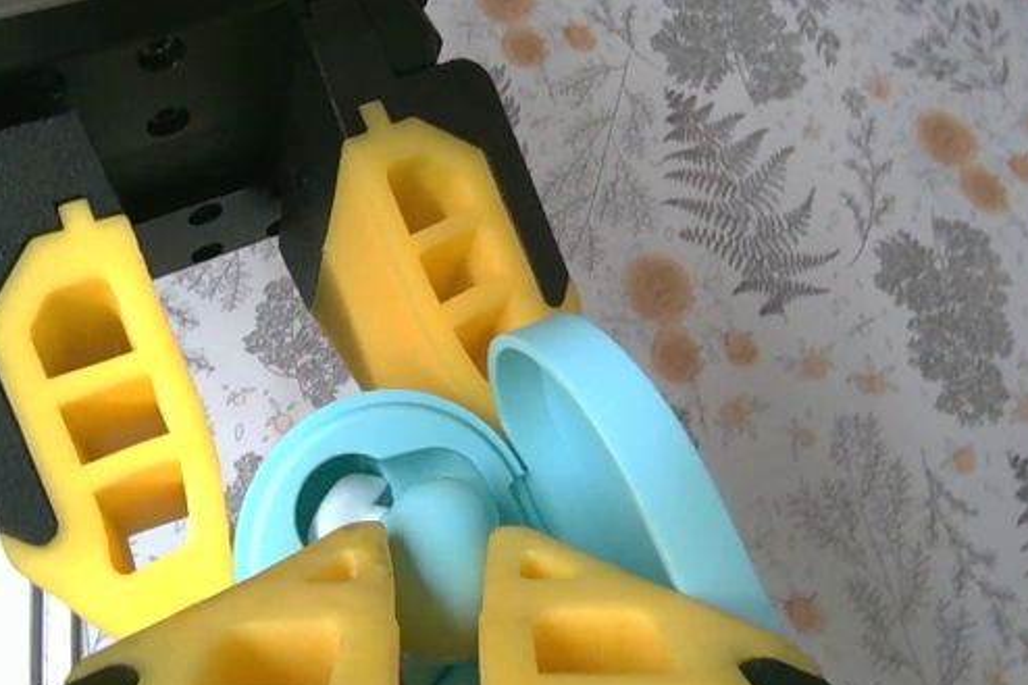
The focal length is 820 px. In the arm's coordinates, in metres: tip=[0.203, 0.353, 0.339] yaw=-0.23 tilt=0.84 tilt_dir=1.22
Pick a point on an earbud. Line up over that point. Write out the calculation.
Earbud: pixel (431, 523)
Where the gripper would land: (344, 593)
Offset right in the picture ≈ -0.001 m
Offset up in the picture ≈ 0.005 m
Picture right, in the arm's axes = (cos(yaw), sin(yaw)) = (cos(-0.23), sin(-0.23)) = (0.974, -0.228)
Picture up, in the arm's axes = (-sin(yaw), cos(yaw)) = (0.228, 0.974)
Move = offset right × picture right + offset up × picture up = -0.001 × (0.974, -0.228) + 0.005 × (0.228, 0.974) = (0.000, 0.005) m
Target = tip + move = (0.203, 0.353) + (0.000, 0.005) = (0.203, 0.358) m
Length of the move = √(0.000² + 0.005²) = 0.005 m
Lined up already (within 0.02 m)? 0.005 < 0.02, so yes
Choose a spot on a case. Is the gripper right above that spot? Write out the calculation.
Case: pixel (286, 496)
Where the gripper would land: (344, 593)
Offset right in the picture ≈ -0.017 m
Offset up in the picture ≈ 0.008 m
Picture right, in the arm's axes = (cos(yaw), sin(yaw)) = (cos(-0.23), sin(-0.23)) = (0.974, -0.228)
Picture up, in the arm's axes = (-sin(yaw), cos(yaw)) = (0.228, 0.974)
Move = offset right × picture right + offset up × picture up = -0.017 × (0.974, -0.228) + 0.008 × (0.228, 0.974) = (-0.015, 0.012) m
Target = tip + move = (0.203, 0.353) + (-0.015, 0.012) = (0.188, 0.365) m
Length of the move = √((-0.015)² + 0.012²) = 0.019 m
Lined up (within 0.02 m)? 0.019 < 0.02, so yes
